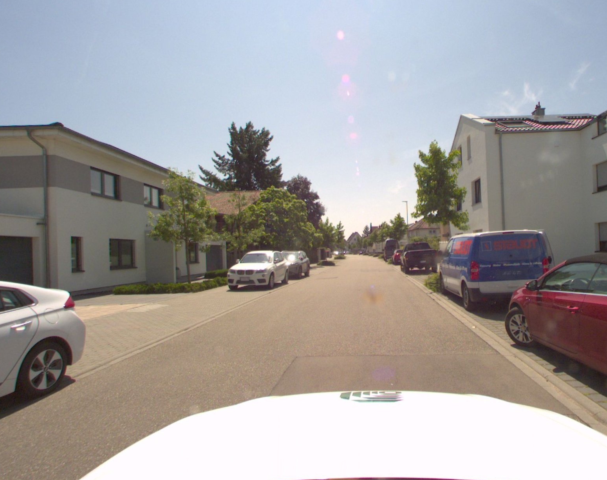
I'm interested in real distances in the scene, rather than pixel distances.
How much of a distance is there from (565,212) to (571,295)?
17369 millimetres

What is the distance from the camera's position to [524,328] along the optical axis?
17.1 ft

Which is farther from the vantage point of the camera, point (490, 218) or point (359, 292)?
point (490, 218)

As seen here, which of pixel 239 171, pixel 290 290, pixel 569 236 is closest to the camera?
pixel 290 290

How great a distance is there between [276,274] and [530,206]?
43.4 feet

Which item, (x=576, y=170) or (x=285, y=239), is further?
(x=285, y=239)

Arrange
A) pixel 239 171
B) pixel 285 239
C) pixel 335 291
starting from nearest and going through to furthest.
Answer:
pixel 335 291 < pixel 285 239 < pixel 239 171

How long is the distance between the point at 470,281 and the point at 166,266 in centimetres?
1755

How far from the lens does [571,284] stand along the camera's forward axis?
14.1ft

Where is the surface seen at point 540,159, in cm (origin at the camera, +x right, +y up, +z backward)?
(1228, 411, -1796)

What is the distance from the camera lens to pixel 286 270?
19505 mm

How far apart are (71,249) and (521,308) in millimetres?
17176

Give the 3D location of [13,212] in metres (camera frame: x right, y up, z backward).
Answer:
(-10.83, 0.99, -16.61)

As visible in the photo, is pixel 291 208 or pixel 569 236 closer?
pixel 569 236

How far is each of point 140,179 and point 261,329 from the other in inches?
665

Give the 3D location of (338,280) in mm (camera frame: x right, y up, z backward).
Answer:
(1956, -2139, -19980)

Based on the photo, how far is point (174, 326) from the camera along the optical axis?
9.13 meters

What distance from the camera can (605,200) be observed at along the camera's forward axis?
1586 centimetres

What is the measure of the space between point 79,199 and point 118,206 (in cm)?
252

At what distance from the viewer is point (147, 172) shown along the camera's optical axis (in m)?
22.5

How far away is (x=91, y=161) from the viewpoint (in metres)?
18.5

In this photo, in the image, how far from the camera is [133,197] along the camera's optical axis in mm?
21346

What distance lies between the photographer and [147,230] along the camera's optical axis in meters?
22.5
